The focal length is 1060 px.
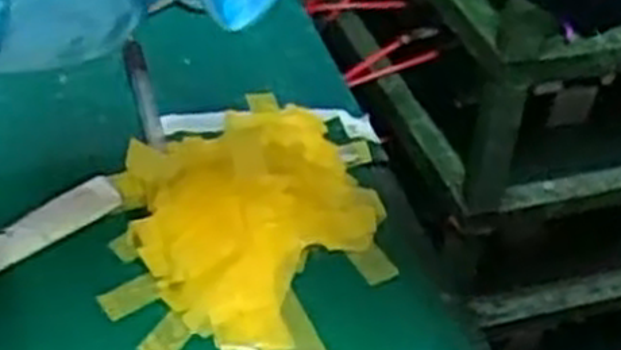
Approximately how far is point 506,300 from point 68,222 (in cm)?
43.1

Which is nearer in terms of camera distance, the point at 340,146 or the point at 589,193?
the point at 340,146

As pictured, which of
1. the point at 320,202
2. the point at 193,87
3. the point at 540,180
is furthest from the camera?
the point at 540,180

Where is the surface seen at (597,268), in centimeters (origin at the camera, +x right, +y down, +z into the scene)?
(23.3, 7.6, 86.6)

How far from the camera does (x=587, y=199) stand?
29.26 inches

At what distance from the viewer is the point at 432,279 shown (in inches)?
18.79

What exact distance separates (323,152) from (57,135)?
0.451ft

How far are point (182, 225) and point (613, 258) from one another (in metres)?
0.499

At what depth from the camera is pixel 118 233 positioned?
48.8 cm

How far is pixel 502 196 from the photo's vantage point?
0.708 m

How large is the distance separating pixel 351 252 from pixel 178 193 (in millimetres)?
83

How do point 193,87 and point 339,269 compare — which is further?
point 193,87

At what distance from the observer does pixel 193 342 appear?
43.8 centimetres

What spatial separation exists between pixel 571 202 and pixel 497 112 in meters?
0.113

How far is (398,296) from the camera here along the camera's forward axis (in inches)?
18.46

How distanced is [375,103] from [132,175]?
15.82 inches

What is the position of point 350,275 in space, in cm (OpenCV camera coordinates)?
(1.8, 4.5, 47.6)

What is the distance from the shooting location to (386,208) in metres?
0.504

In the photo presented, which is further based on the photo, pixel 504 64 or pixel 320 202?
pixel 504 64

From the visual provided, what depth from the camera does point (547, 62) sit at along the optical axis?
63.9 centimetres

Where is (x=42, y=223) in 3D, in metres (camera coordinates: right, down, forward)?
(-0.121, 0.022, 0.473)

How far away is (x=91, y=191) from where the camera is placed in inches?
19.35

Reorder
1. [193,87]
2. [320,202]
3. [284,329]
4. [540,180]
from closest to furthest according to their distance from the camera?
[284,329], [320,202], [193,87], [540,180]
